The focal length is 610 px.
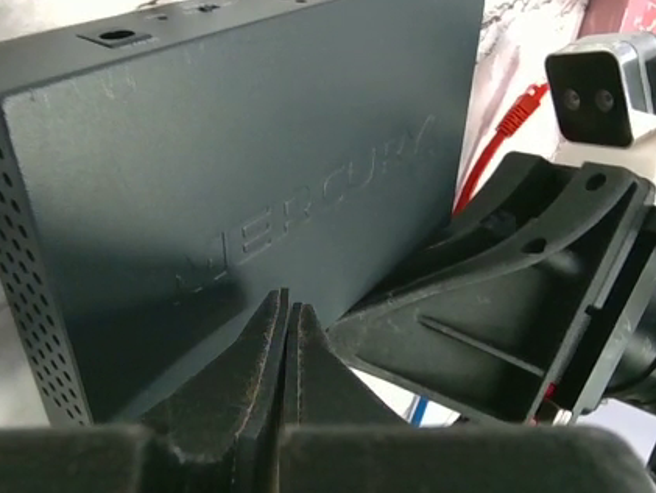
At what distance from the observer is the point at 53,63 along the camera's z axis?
0.098m

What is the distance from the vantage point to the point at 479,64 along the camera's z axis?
10.59 inches

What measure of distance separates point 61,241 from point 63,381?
38 mm

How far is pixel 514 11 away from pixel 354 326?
0.173 meters

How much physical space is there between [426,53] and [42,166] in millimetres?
120

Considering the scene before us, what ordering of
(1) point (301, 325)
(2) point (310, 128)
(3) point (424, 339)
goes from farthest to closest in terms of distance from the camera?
(3) point (424, 339), (2) point (310, 128), (1) point (301, 325)

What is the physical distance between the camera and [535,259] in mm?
206

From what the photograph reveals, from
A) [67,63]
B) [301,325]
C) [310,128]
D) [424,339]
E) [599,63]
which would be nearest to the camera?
[67,63]

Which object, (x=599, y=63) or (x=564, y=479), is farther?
(x=599, y=63)

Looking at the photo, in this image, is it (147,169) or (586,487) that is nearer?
(586,487)

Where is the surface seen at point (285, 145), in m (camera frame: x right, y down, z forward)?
(-0.010, -0.024, 0.142)

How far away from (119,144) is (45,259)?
0.076 ft

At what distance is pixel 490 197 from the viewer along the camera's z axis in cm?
24.7

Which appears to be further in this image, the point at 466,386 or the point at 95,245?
the point at 466,386

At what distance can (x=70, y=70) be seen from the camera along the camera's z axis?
94mm

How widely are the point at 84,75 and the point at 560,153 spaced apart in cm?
22.4

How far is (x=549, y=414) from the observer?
219 mm

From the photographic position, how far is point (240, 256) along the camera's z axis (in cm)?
14.4

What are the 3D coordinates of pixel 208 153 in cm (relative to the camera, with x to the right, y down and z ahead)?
(-2.4, -1.9, 12.3)

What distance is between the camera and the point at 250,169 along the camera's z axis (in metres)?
0.135

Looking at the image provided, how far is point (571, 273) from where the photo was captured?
0.215 metres

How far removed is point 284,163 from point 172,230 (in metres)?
0.035

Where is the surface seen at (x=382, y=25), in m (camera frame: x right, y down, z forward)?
(0.014, -0.057, 0.156)
